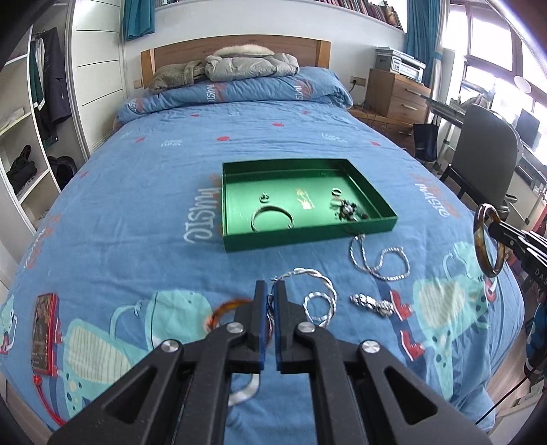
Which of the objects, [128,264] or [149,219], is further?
[149,219]

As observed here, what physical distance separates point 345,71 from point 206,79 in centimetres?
127.6

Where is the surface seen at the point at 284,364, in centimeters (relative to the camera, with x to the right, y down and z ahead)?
(0.5, 5.0, 6.7)

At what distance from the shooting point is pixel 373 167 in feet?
1.752

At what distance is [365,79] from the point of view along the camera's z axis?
148.3 centimetres

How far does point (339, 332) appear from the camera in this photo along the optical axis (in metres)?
0.228

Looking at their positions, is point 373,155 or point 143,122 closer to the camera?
point 373,155

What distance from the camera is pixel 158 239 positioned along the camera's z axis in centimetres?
31.6

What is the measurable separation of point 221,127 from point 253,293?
669 millimetres

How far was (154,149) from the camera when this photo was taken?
22.96 inches

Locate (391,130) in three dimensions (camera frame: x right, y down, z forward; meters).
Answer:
(1.075, -0.889, 1.493)

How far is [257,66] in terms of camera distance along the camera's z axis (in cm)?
98.5

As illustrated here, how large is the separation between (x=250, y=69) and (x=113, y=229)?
1179 millimetres

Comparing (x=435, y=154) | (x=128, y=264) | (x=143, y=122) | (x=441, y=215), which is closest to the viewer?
(x=128, y=264)

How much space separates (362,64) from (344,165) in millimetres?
1786

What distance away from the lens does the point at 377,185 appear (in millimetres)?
462

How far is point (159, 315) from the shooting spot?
232mm

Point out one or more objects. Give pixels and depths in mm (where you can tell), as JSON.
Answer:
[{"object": "silver chain necklace", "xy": [379, 264]}, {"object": "silver bangle", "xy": [272, 219]}, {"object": "green tray", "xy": [379, 223], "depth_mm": 324}, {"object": "twisted silver hoop", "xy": [316, 282]}, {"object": "silver bracelet", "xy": [373, 303]}, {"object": "small silver hoop", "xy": [316, 305]}]
